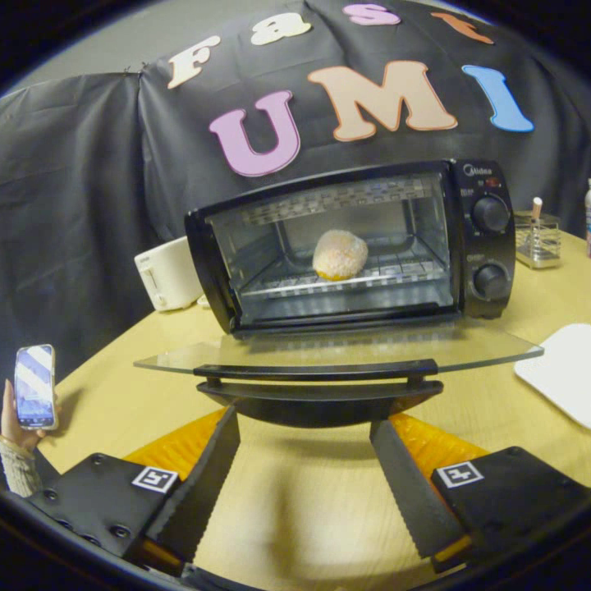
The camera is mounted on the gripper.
**Question:** With a close-up lens at one fixed working distance, which of the food at (339, 257) or the toaster oven at (346, 202) would take less scanning to image completely?
Options: the toaster oven | the food
**Answer:** the food

**Question:** Along a one-metre shelf, which could you line up fewer of, end to end: the toaster oven at (346, 202) or the food at (339, 257)?
Options: the food | the toaster oven
**Answer:** the toaster oven

